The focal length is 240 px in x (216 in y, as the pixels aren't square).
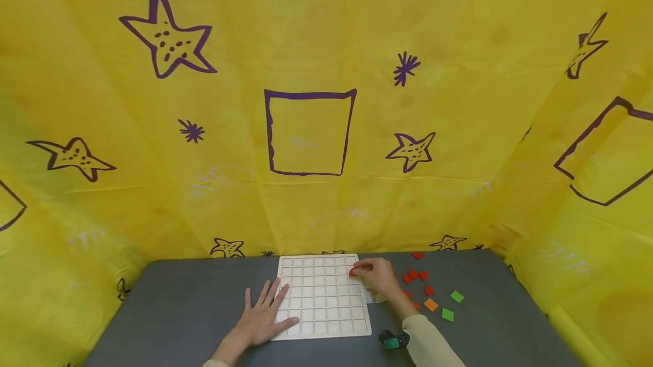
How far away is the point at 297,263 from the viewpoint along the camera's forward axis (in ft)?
2.18

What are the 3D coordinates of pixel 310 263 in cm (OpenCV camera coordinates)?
(-5.7, 25.3, 66.8)

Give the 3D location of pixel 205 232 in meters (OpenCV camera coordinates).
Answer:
(-0.320, 0.143, 0.611)

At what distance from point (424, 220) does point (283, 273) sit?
1.341 ft

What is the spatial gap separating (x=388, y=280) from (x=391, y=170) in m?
0.27

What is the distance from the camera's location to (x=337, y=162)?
460 millimetres

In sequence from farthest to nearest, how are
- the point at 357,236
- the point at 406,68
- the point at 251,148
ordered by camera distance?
the point at 357,236 → the point at 251,148 → the point at 406,68

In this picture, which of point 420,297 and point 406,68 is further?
point 420,297

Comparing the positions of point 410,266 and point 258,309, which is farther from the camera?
point 410,266

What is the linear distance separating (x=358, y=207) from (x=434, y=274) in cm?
30.8

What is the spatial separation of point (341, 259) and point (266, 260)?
0.691 ft

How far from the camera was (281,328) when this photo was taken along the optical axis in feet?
1.67

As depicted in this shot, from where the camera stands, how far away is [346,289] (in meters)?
0.61

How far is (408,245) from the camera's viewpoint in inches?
27.62

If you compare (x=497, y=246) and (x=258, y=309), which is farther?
(x=497, y=246)

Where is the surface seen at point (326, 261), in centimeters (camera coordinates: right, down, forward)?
(-1.1, 24.9, 67.2)

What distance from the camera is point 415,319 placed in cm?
44.0

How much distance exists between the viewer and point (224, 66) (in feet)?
1.15

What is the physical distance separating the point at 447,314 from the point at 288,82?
0.65m

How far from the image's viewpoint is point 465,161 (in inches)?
19.93

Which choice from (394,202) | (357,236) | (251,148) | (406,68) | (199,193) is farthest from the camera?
(357,236)

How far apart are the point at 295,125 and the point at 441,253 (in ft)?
2.02

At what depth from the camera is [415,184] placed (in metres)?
0.55
